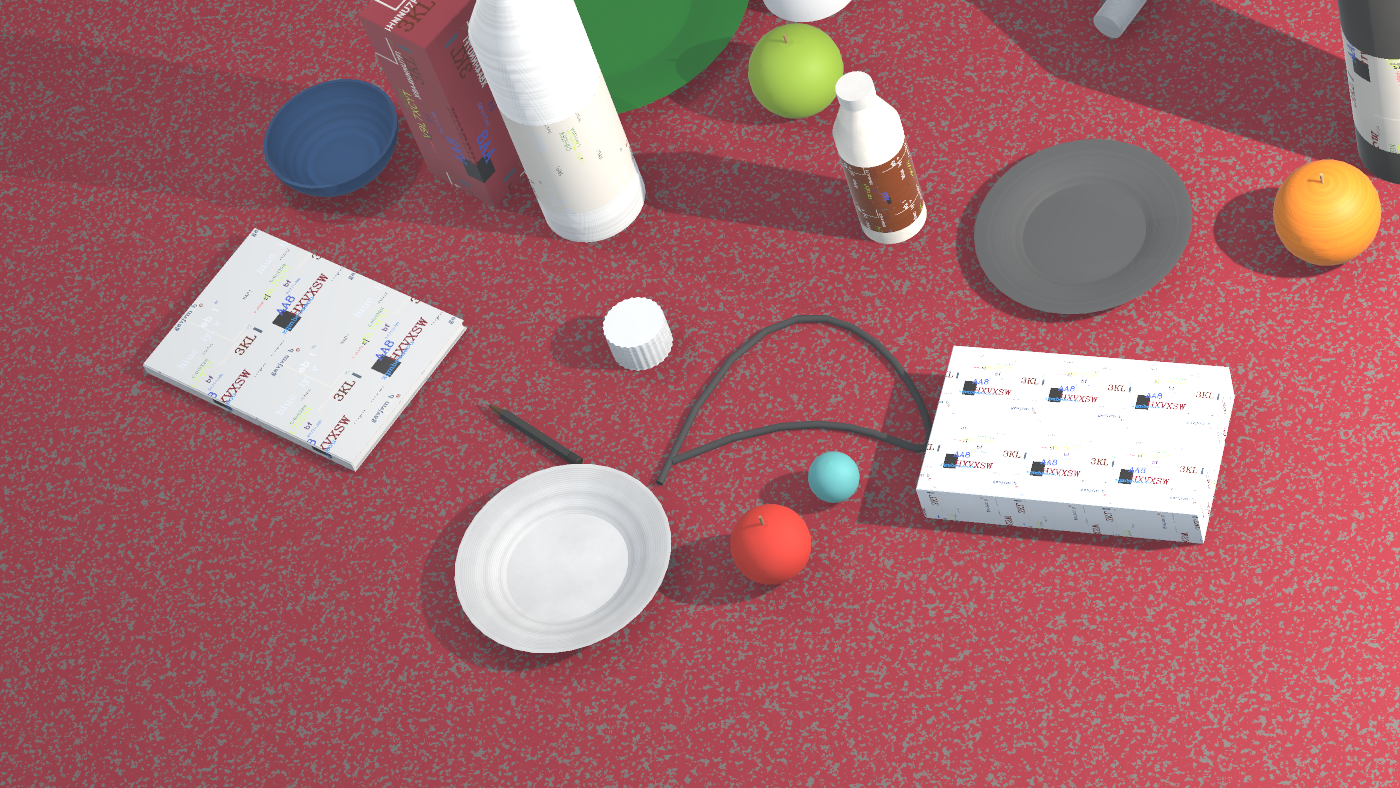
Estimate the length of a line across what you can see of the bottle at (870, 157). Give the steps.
Actual size ≈ 5.4 cm
Opposite edges: (843, 166), (908, 147)
Apparent size = √((908 − 843)² + (166 − 147)²) = 68 px
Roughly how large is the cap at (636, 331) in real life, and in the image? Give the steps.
Actual size ≈ 5.9 cm
Opposite edges: (623, 300), (651, 366)
Apparent size = √((651 − 623)² + (366 − 300)²) = 72 px
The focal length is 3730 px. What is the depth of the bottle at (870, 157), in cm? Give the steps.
Distance = focal length × actual size ÷ apparent size = 3730 × 5.4 ÷ 68 = 296.2 cm
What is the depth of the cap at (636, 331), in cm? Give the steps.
Distance = focal length × actual size ÷ apparent size = 3730 × 5.9 ÷ 72 = 305.7 cm
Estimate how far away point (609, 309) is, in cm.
305.5
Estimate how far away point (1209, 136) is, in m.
3.017
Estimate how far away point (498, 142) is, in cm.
311.1
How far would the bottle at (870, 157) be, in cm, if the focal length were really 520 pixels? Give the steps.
Distance = focal length × actual size ÷ apparent size = 520 × 5.4 ÷ 68 = 41.3 cm
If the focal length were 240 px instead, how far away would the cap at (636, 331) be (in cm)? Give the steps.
Distance = focal length × actual size ÷ apparent size = 240 × 5.9 ÷ 72 = 19.7 cm
